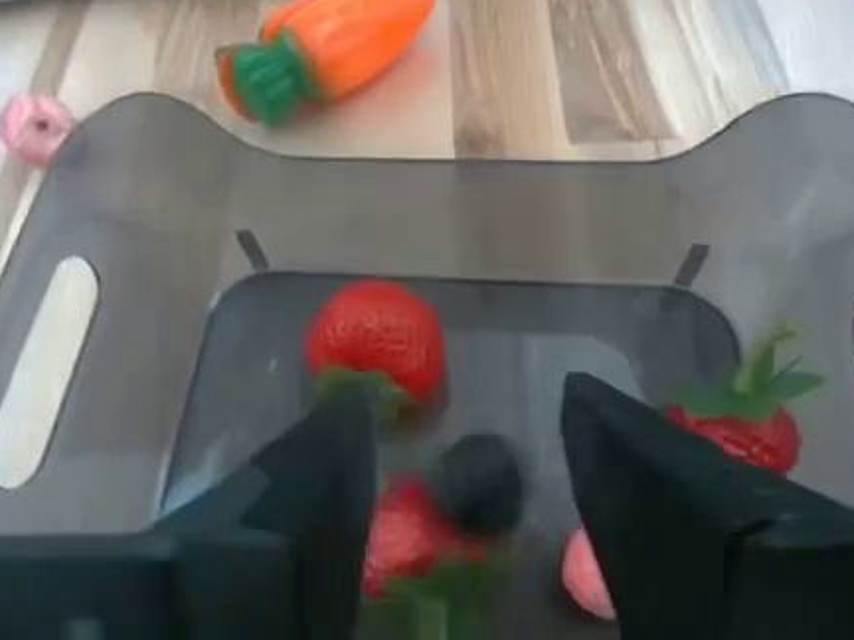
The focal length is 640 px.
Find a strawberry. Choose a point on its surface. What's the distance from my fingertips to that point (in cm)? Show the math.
Where the fingertips would meet: pixel (471, 397), depth: about 10.9 cm
Strawberry: pixel (374, 340), depth: about 17.3 cm
Ahead = object depth - fingertip depth = 17.3 - 10.9 = 6.4 cm
Right of the fingertips: about -2.0 cm
Down from the fingertips: about -0.4 cm
Straight-line distance = sqrt(ahead^2 + right^2 + down^2) = sqrt(6.4^2 + (-2.0)^2 + (-0.4)^2) = 6.7 cm
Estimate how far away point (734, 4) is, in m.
0.27
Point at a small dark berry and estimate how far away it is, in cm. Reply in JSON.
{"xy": [479, 482], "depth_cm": 18.6}
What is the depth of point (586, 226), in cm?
22.5
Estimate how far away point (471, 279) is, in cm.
21.8
